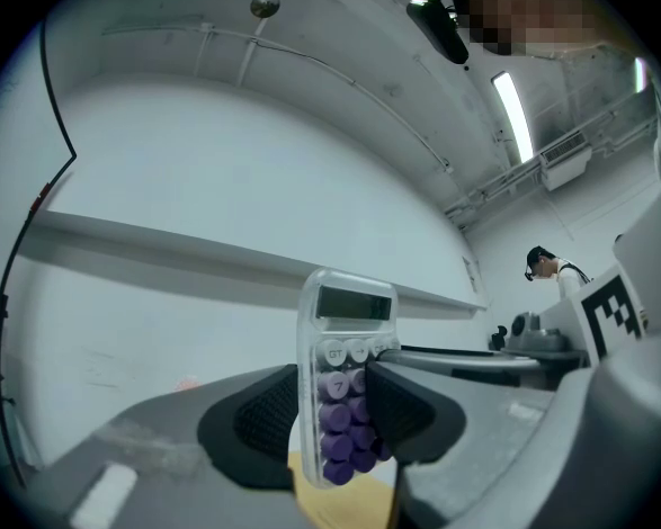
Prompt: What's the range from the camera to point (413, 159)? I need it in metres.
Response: approx. 1.675 m

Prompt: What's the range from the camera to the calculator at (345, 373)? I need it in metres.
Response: approx. 0.097 m

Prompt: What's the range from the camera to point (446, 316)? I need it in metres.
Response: approx. 1.404 m

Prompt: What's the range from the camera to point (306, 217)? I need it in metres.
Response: approx. 0.714 m

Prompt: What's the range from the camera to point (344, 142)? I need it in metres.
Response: approx. 1.340 m

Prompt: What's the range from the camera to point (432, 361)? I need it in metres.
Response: approx. 0.081 m

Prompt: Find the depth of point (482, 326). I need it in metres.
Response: approx. 2.076 m

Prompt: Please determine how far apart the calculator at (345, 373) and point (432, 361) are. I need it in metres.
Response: approx. 0.055 m

